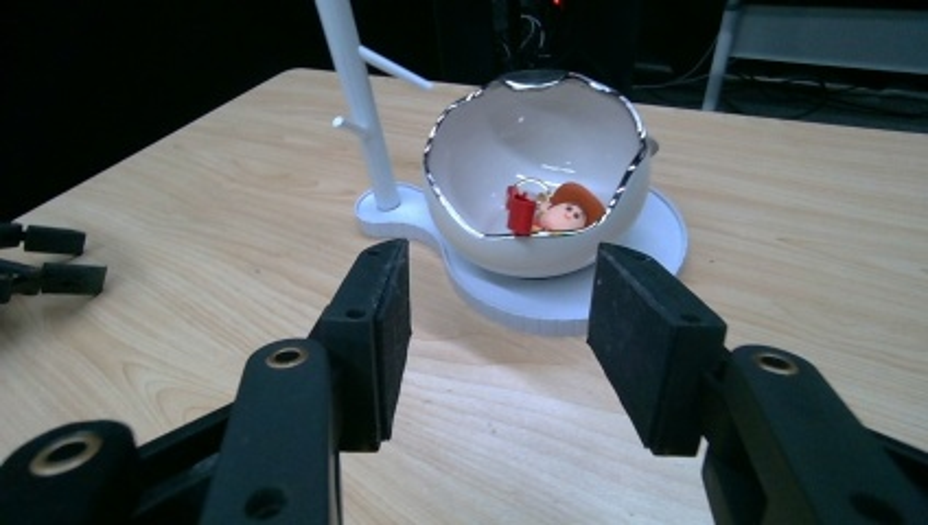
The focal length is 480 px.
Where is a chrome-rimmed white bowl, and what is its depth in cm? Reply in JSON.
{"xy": [550, 127], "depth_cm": 33.4}
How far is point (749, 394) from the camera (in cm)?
6.2
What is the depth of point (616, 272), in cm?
9.2
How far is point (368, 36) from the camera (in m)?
1.413
